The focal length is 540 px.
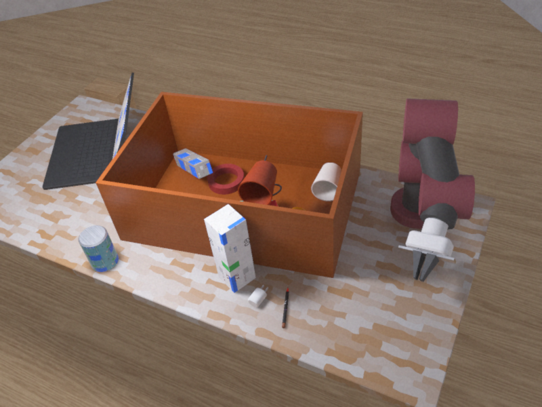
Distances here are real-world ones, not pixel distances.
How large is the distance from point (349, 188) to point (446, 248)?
1.009 feet

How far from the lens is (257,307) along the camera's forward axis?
131.3 cm

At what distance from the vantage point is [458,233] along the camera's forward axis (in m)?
1.422

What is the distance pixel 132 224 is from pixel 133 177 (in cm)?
14.7

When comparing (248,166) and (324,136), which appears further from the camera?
(248,166)

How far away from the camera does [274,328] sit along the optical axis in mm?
1268

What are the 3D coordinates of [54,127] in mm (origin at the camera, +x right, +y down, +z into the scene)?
(-763, -269, 1909)

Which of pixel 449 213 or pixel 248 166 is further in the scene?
pixel 248 166

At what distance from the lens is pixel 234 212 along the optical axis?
4.057ft

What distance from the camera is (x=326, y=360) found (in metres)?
1.201

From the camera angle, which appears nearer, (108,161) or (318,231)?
(318,231)

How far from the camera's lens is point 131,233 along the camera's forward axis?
1.466 m

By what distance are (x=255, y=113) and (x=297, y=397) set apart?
1046 millimetres

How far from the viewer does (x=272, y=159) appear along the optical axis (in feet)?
5.458

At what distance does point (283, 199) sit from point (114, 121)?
2.367ft

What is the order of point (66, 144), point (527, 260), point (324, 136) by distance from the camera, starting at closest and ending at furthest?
1. point (324, 136)
2. point (66, 144)
3. point (527, 260)

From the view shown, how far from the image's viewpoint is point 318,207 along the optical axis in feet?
5.007

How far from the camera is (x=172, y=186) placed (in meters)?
1.636

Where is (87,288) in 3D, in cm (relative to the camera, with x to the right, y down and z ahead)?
(-80.8, 37.4, 237.9)

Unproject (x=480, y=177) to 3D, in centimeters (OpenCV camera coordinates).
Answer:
(102.9, -12.8, 265.7)

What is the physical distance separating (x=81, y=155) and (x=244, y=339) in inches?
34.86

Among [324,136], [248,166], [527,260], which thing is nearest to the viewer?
[324,136]

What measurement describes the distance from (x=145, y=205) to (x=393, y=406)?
1.162m
